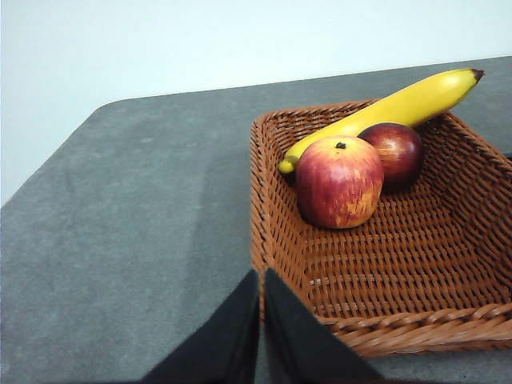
<question>To bring the red-and-yellow apple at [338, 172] to the middle of the view, should the image content be dragged right or left?</question>
<answer>left</answer>
<question>Which vertical line of a 3x3 composition grid lies farther from the wicker basket at [414, 280]: left or right?</question>
<answer>left</answer>
<question>Does a rightward nudge carry the red-and-yellow apple toward the centre or away from the centre of the image?</question>
<answer>away from the centre</answer>
